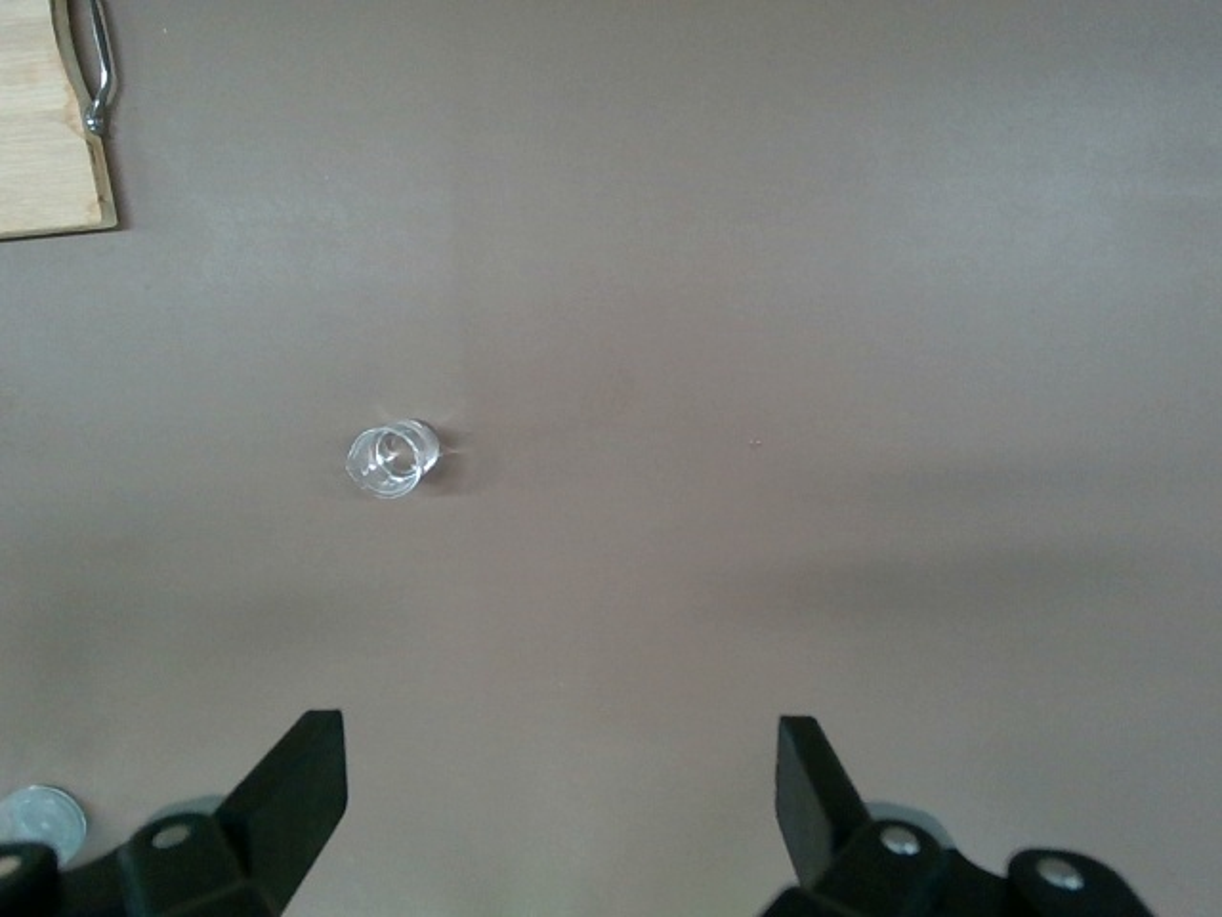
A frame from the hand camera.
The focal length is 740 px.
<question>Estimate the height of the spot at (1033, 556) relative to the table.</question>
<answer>Its height is 0.0 cm.</answer>
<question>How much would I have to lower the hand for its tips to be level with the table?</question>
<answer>The drop is 39.1 cm.</answer>
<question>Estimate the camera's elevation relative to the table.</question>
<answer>It's 53.9 cm up.</answer>
